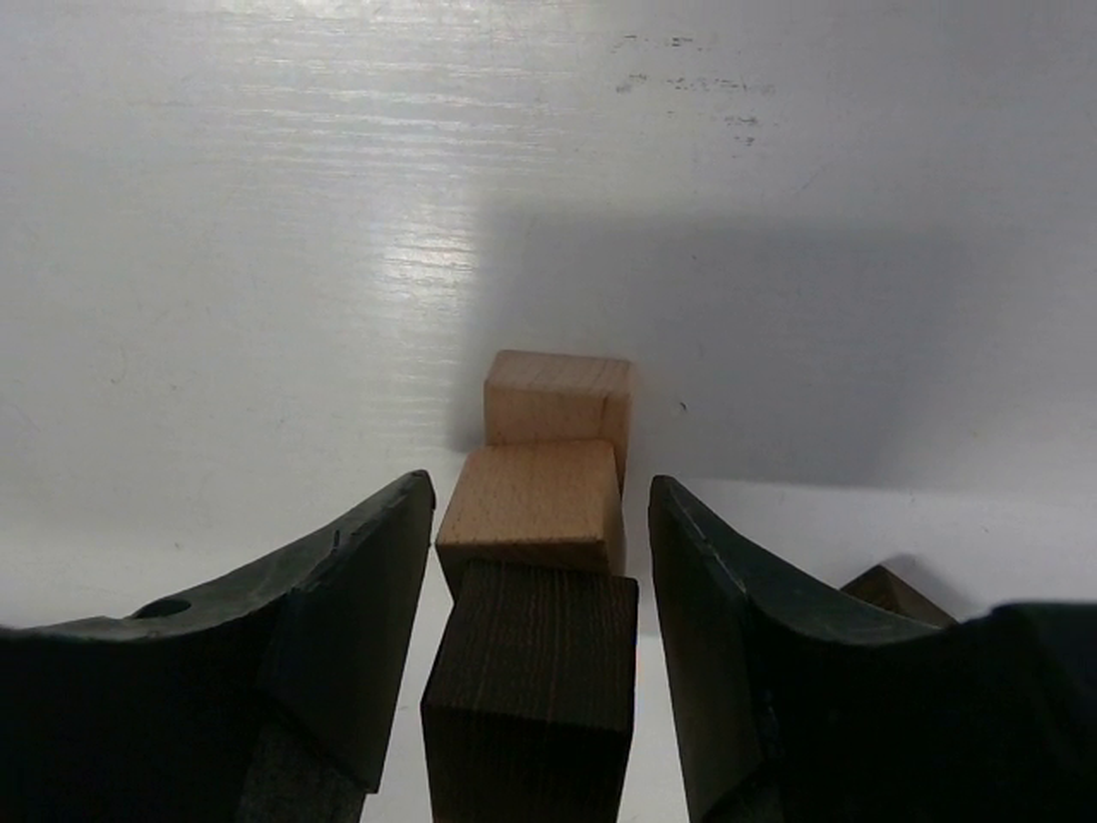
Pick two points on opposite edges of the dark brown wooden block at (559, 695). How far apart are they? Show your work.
Physical size ≈ 3.1 cm
Edges: (426, 690), (633, 698)
Size in pixels = √((633 - 426)² + (698 - 690)²) = 207 px
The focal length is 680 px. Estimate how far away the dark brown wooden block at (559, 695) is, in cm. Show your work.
Distance from the camera = focal length × physical size / size in pixels = 680 × 3.1 / 207 = 10.2 cm
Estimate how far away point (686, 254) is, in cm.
13.0
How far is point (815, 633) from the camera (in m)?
0.064
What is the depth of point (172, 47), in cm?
12.1
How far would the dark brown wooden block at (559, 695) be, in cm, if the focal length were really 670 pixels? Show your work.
Distance from the camera = focal length × physical size / size in pixels = 670 × 3.1 / 207 = 10.0 cm
